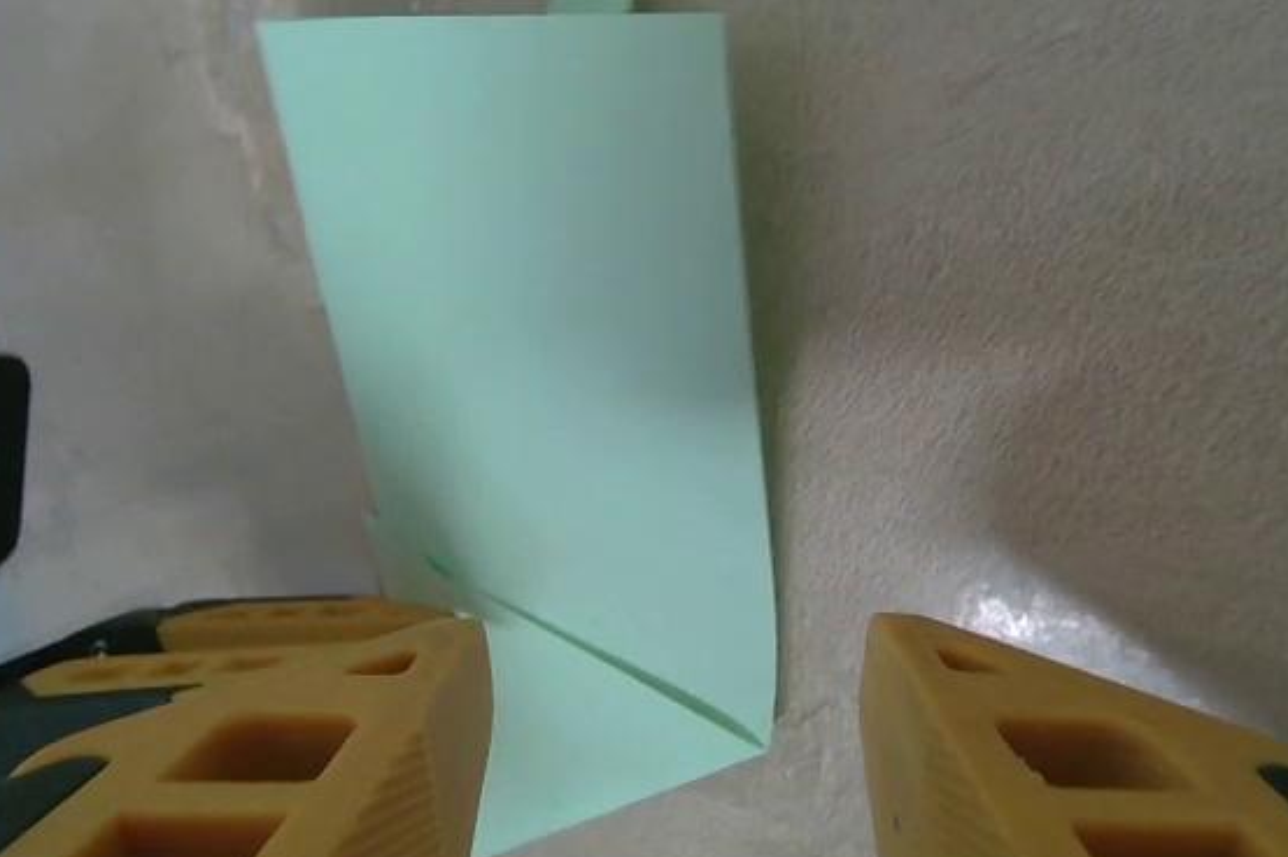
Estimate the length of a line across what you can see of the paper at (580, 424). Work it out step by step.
True size ≈ 12.3 cm
Edge pixels: (488, 19), (664, 788)
Apparent size = sqrt((664 - 488)^2 + (788 - 19)^2) = 789 px
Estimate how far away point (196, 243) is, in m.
0.21
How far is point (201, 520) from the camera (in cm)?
27.2
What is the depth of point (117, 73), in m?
0.22
